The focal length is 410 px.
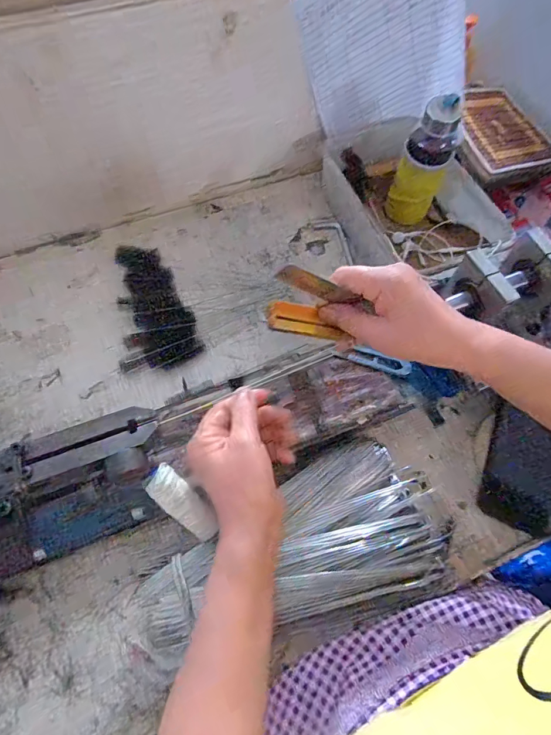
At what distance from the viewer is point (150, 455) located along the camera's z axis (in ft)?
1.43

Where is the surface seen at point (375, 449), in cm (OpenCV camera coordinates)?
(11.1, 9.1, 46.0)

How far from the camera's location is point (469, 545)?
443mm

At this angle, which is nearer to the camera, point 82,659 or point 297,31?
point 82,659

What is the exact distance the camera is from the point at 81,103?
0.53m

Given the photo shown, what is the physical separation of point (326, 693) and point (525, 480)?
0.30m

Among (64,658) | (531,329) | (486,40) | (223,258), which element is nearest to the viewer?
(64,658)

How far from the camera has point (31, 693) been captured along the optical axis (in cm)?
37.9

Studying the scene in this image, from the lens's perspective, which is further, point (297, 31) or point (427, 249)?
point (427, 249)

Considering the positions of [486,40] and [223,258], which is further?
[486,40]

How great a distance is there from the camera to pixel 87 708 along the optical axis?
374 millimetres

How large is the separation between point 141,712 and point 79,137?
0.66 m

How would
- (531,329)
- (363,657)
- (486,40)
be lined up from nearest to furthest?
(363,657) → (531,329) → (486,40)

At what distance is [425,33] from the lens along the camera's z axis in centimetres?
51.4

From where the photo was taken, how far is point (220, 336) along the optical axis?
1.753ft

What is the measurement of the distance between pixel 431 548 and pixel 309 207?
490mm

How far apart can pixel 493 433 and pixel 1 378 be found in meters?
0.60

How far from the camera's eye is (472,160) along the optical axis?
42.64 inches

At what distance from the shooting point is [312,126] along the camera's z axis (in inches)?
22.55

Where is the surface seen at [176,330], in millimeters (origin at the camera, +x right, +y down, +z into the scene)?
(-128, -48, 532)

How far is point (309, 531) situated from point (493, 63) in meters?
1.52

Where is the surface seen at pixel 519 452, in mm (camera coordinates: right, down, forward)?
(277, 96, 471)

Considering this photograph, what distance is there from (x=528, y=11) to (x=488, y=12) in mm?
175
